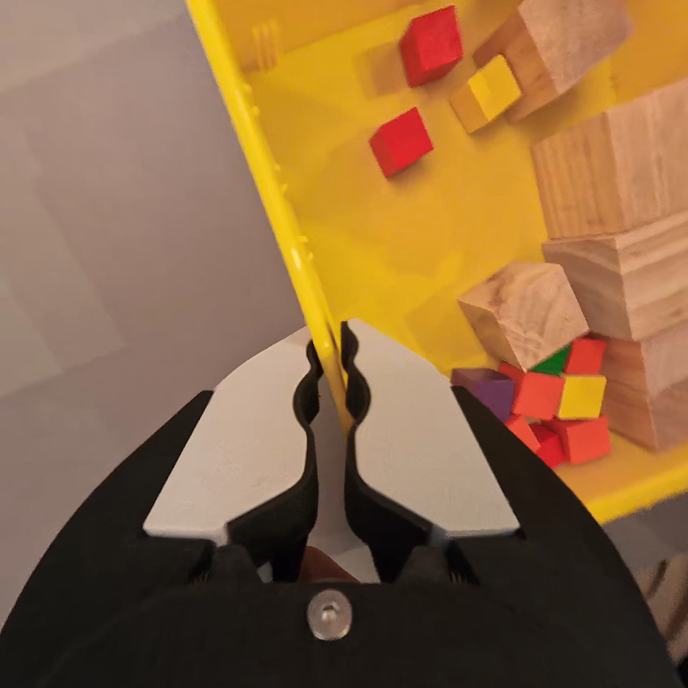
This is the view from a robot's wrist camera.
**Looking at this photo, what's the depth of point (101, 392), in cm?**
About 20.4 cm.

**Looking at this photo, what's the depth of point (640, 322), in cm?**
About 18.1 cm.

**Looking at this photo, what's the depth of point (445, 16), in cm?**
About 16.6 cm.

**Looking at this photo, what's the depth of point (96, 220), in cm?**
About 18.5 cm.

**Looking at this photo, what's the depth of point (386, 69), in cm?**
About 18.4 cm.

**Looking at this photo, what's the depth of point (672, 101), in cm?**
About 15.9 cm.

